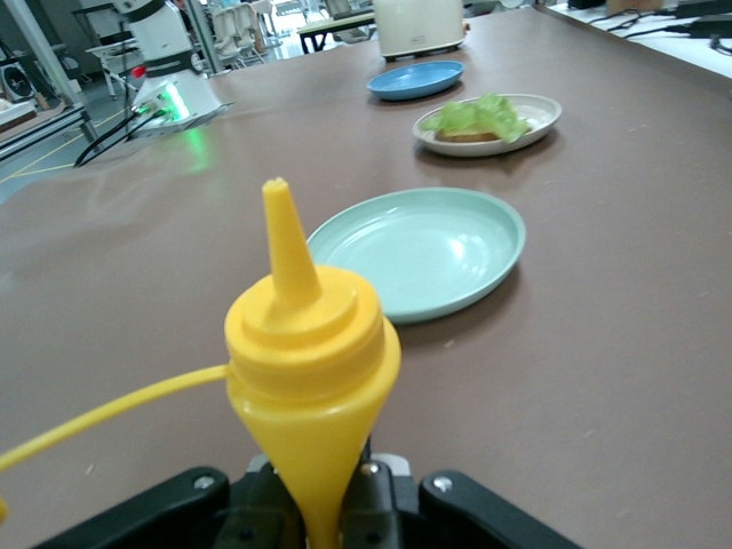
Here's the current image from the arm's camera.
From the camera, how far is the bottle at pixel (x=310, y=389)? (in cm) 9.4 cm.
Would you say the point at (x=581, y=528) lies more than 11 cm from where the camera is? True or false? True.
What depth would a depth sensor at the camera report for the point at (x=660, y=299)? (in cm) 31.2 cm.
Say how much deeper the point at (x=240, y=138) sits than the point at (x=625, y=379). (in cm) 60.0 cm.
